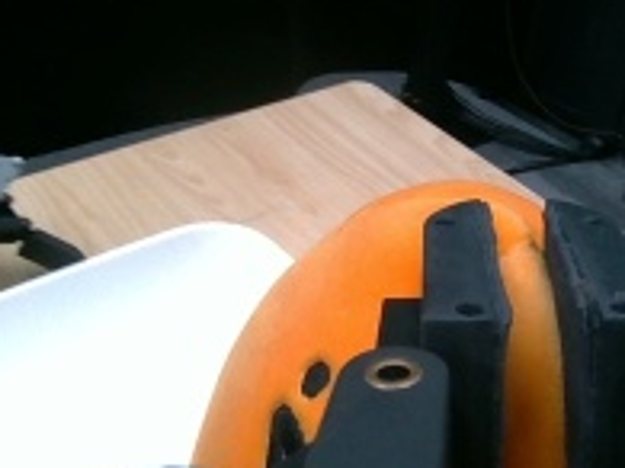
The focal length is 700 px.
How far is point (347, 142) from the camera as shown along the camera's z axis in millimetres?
702

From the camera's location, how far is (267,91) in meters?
1.832

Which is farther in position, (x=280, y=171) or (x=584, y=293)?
(x=280, y=171)

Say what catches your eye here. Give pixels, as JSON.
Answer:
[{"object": "plush", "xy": [290, 354]}]

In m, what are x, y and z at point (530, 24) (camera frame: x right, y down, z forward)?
(0.559, -0.544, 1.715)

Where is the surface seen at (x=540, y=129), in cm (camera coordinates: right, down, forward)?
(62.7, -28.9, 184.9)

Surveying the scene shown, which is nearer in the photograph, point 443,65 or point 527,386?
point 527,386

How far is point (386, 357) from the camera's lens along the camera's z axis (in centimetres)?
7.1

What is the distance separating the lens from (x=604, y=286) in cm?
7.6

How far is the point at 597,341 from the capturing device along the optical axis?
0.071 meters

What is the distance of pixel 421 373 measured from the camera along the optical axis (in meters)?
0.068

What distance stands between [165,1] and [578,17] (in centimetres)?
95.4

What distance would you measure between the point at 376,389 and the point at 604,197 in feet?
5.853

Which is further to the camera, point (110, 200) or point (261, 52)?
point (261, 52)

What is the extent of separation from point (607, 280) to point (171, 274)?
318mm

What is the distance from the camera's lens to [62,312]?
0.357 metres

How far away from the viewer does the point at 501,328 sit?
7.3 cm
